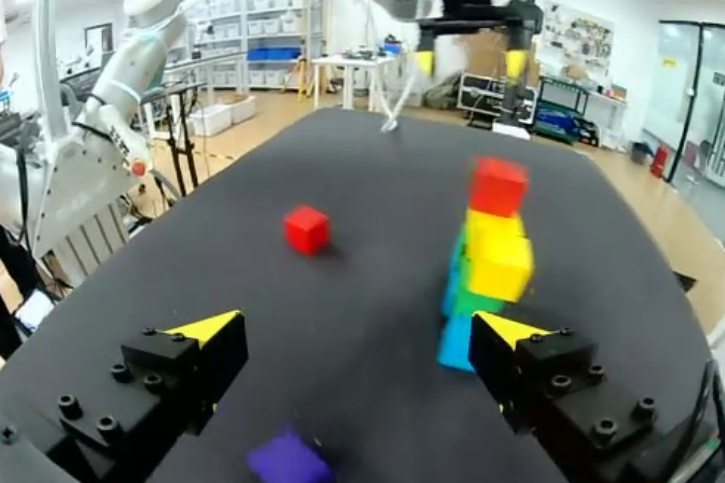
Does the red cube at (305, 224) measure less than 7.1 centimeters from side to side? Format: JSON -> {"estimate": true}
Distance of the red cube at (305, 224) from the lens (cm)? No need to be exact. Format: JSON -> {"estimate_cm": 28}
In terms of distance to the camera, which is greater: the purple cube at (286, 464) or the yellow cube at (501, 262)? Format: JSON -> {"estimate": "yellow cube"}
distance from the red cube at (305, 224) to the purple cube at (286, 464) (cm)? No need to be exact. Format: JSON -> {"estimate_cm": 20}
